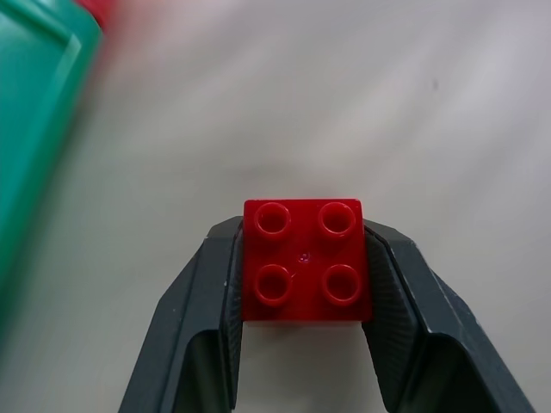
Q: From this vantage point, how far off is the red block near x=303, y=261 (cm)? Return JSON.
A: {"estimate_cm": 8.2}
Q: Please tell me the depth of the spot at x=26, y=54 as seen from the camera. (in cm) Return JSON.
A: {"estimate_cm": 10.5}
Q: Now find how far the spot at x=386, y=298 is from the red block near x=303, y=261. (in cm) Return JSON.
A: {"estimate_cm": 2.1}
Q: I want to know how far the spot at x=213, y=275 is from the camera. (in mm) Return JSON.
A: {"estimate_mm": 66}
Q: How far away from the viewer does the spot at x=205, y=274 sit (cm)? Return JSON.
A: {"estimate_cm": 6.6}
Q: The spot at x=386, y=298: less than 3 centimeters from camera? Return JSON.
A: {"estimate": false}
